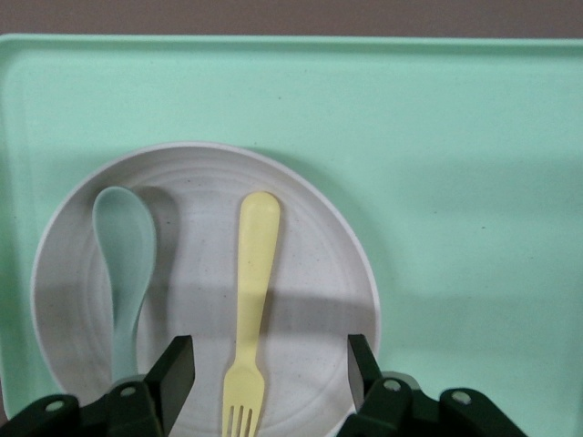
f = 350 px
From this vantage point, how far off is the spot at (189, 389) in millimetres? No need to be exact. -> 147
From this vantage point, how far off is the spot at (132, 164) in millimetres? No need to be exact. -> 188
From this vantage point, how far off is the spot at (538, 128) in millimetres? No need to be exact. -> 186
